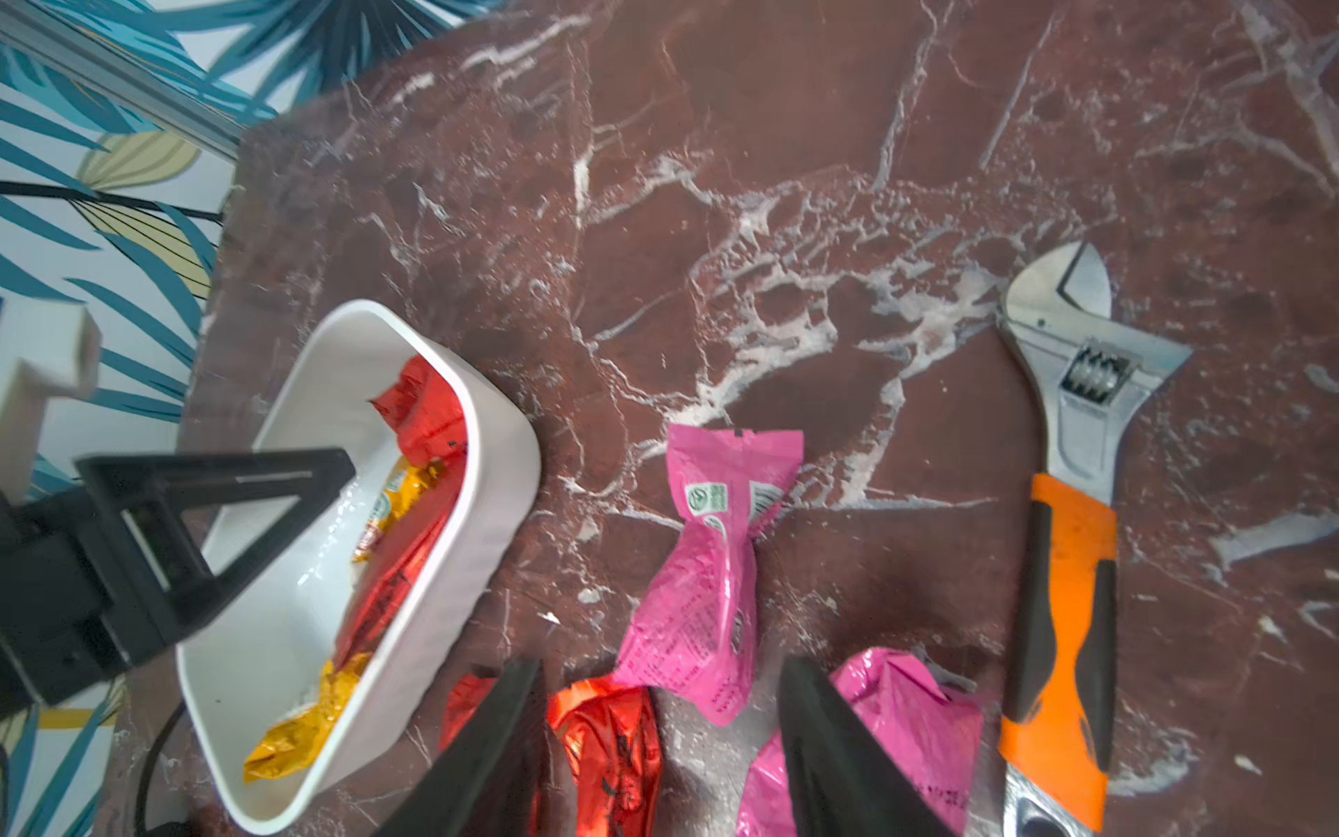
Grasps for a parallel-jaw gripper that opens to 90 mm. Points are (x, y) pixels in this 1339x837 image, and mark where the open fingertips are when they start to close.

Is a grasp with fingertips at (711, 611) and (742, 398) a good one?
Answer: No

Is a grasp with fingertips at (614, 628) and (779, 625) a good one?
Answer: Yes

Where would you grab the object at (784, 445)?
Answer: [[651, 489], [811, 548]]

